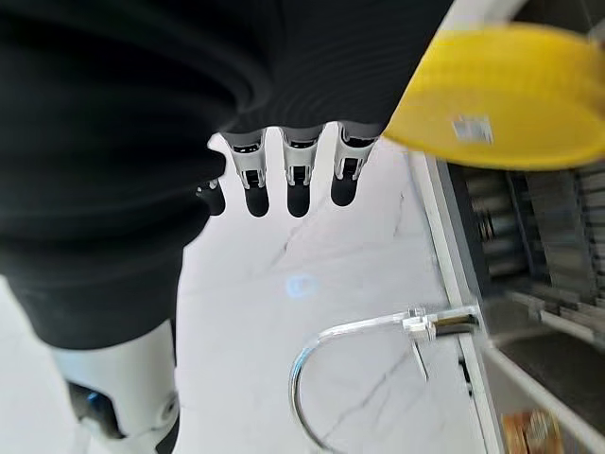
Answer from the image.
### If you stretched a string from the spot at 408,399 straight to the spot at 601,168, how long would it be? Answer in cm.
about 50.8 centimeters

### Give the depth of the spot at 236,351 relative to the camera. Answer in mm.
about 688 millimeters

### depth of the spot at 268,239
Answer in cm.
about 63.2 centimeters

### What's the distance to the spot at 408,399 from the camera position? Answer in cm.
about 61.3 centimeters

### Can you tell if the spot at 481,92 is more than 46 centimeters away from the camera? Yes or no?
no

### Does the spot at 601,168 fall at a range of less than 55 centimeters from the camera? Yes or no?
yes

